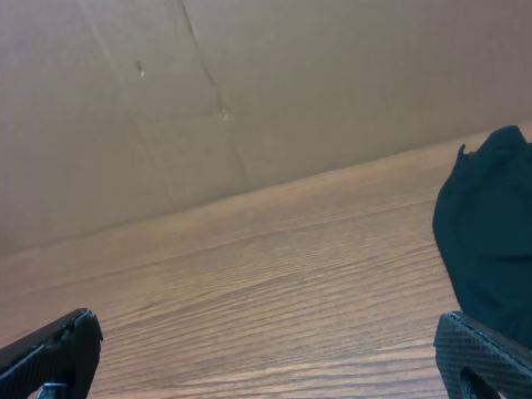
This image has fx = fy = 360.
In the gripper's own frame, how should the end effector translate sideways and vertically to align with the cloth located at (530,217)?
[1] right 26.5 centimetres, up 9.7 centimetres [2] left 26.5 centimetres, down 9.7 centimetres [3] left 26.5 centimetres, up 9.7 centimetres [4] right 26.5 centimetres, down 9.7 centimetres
4
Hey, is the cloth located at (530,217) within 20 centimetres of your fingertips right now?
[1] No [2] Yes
1
